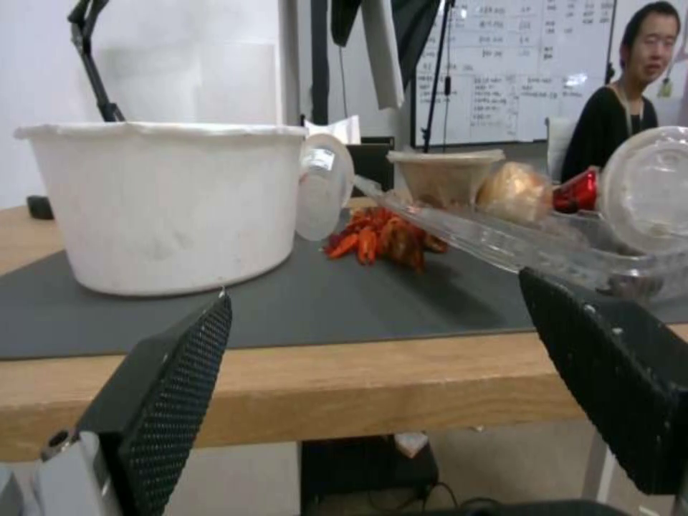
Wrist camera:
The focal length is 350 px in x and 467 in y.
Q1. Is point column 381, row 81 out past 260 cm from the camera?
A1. No.

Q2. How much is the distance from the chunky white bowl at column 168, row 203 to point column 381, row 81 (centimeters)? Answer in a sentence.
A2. The 3D distance between the chunky white bowl at column 168, row 203 and point column 381, row 81 comes to 125.5 cm.

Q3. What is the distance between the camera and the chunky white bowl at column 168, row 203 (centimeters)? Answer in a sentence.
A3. In camera coordinates, the chunky white bowl at column 168, row 203 has a depth of 22.8 cm.

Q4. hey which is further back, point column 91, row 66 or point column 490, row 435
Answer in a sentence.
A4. In terms of distance to the camera, between point column 91, row 66 and point column 490, row 435 the larger belongs to point column 490, row 435.

